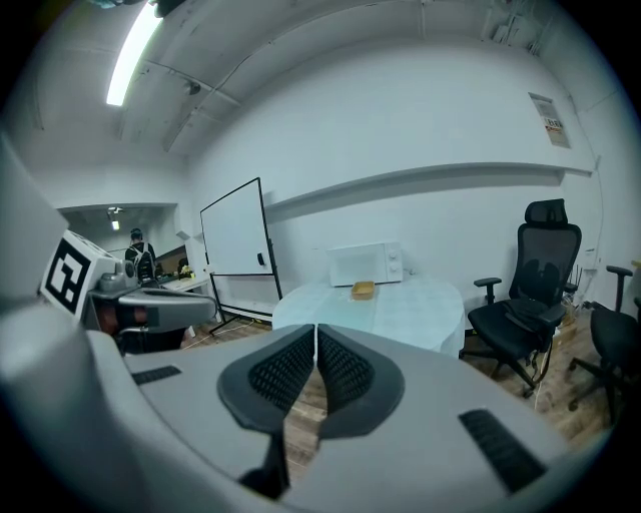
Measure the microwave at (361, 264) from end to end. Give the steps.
Actual span ≈ 45.1 cm
Opposite edges: (329, 268), (402, 260)
Apparent span = √((402 − 329)² + (268 − 260)²) = 73 px
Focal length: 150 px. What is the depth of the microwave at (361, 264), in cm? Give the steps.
Distance from the camera = focal length × actual span / apparent span = 150 × 45.1 / 73 = 92.7 cm
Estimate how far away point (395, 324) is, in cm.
49.8
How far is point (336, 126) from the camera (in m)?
1.032
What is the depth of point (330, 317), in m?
0.640
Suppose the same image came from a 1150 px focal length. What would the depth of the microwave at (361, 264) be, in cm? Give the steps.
Distance from the camera = focal length × actual span / apparent span = 1150 × 45.1 / 73 = 710.5 cm
